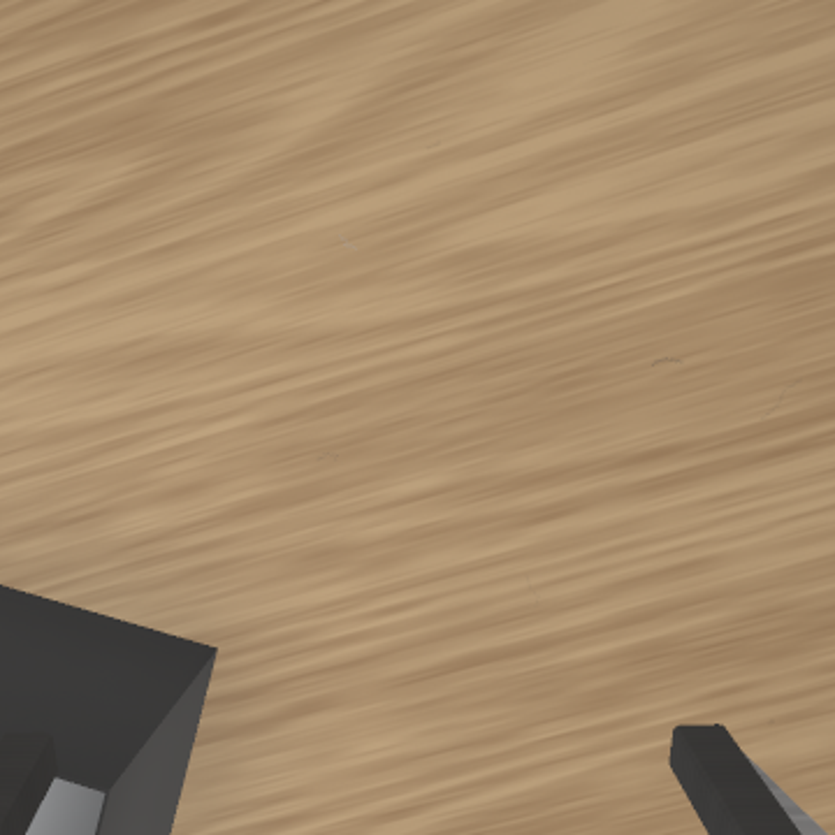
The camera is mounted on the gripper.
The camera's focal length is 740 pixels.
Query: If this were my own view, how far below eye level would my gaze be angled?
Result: 88 deg
